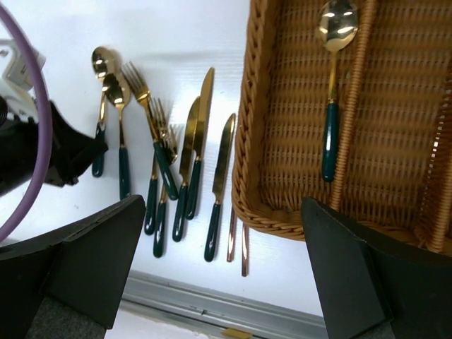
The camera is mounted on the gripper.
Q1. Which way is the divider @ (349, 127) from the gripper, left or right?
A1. right

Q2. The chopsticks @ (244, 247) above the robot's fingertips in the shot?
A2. No.

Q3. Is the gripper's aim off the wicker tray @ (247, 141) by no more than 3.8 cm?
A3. No.

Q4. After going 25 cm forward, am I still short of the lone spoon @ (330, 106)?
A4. No.

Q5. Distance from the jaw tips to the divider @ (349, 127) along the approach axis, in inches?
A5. It's 4.1 in.

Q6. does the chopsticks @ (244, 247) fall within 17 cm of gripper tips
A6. No.

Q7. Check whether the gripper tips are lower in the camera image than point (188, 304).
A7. No.

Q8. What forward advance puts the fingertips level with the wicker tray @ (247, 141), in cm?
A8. The wicker tray @ (247, 141): 11.7 cm.

